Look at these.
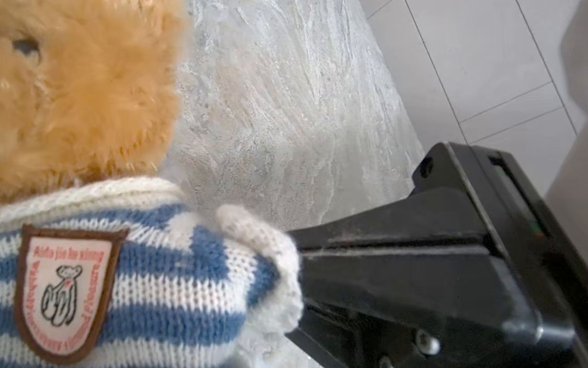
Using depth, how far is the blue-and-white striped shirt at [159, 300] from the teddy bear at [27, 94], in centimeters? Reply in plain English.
The estimated distance from the teddy bear at [27, 94] to the blue-and-white striped shirt at [159, 300] is 7 cm.
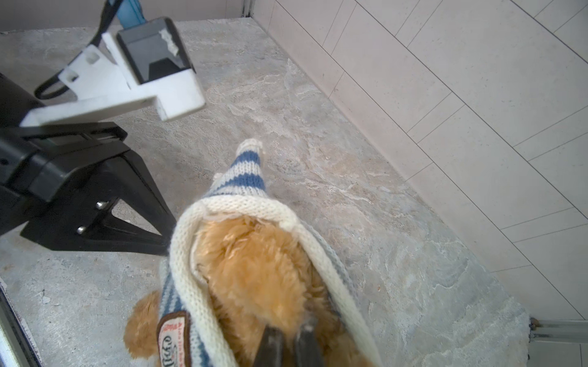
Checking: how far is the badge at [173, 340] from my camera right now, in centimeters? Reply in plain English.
In this image, the depth of the badge at [173, 340] is roughly 10 cm.
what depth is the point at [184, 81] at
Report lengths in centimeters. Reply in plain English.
The depth of the point at [184, 81] is 12 cm.
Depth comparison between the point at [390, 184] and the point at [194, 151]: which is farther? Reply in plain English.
Measured from the camera, the farther of the point at [390, 184] and the point at [194, 151] is the point at [390, 184].
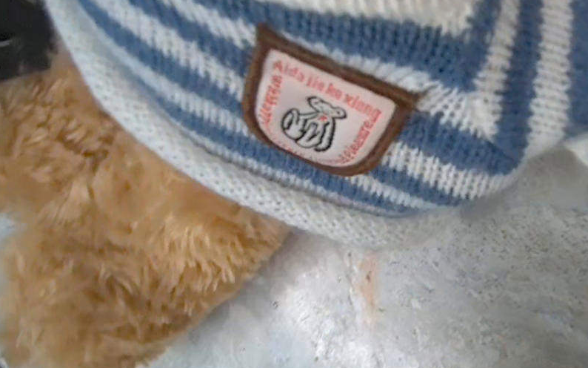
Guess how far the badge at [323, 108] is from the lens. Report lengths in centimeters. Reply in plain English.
The distance from the camera to the badge at [323, 108] is 9 cm.
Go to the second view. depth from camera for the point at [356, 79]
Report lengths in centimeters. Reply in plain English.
Seen from the camera, the point at [356, 79] lies at a depth of 57 cm.
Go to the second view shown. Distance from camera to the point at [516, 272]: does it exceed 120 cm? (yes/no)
no
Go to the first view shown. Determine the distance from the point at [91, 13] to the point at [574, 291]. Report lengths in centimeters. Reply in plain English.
Taking depth into account, the point at [91, 13] and the point at [574, 291] are 17 cm apart.
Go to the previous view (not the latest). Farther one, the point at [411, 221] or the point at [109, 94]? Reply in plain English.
Comparing the point at [109, 94] and the point at [411, 221], the more distant object is the point at [411, 221].
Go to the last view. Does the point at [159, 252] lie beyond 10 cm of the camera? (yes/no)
yes
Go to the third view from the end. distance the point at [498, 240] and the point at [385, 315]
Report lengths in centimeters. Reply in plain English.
The 3D distance between the point at [498, 240] and the point at [385, 315] comes to 4 cm.
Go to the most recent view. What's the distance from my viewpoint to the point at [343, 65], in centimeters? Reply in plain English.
Measured from the camera, the point at [343, 65] is 8 cm away.
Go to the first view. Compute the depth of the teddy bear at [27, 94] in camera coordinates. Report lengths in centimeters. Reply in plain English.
The distance between the lens and the teddy bear at [27, 94] is 10 cm.
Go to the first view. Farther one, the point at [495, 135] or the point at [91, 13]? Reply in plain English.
Checking the point at [495, 135] against the point at [91, 13], the farther from the camera turns out to be the point at [495, 135].
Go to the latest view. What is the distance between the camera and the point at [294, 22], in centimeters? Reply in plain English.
The point at [294, 22] is at a depth of 8 cm.
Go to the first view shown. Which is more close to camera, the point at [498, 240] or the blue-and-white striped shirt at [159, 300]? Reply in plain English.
Of the point at [498, 240] and the blue-and-white striped shirt at [159, 300], the shallower in depth is the blue-and-white striped shirt at [159, 300].
